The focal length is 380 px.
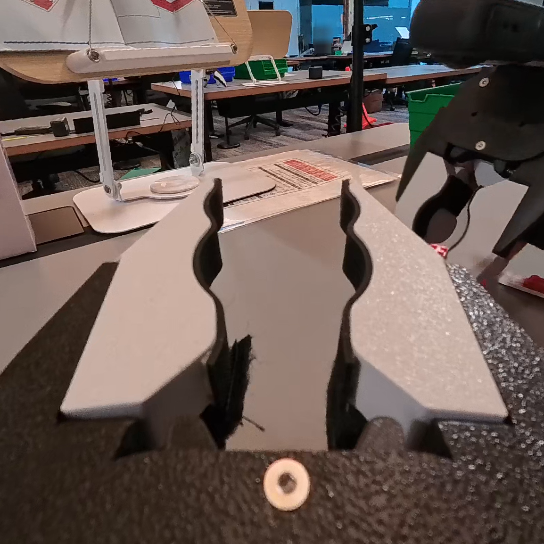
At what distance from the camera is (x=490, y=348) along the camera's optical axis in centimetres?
7.4

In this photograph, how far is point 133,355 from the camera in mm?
74

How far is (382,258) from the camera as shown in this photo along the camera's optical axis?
94mm

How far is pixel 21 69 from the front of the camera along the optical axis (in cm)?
29.7

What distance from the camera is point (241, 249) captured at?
1.152ft

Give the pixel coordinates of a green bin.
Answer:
(432,111)

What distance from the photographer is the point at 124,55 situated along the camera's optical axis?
0.336 meters

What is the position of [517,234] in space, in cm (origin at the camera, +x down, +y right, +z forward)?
(-2.2, 13.2, 19.9)

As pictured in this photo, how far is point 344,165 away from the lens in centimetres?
54.8

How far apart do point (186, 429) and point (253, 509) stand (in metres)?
0.016

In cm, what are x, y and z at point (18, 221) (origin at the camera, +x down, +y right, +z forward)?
(-5.1, -22.8, 34.5)

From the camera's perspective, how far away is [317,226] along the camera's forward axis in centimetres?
38.3
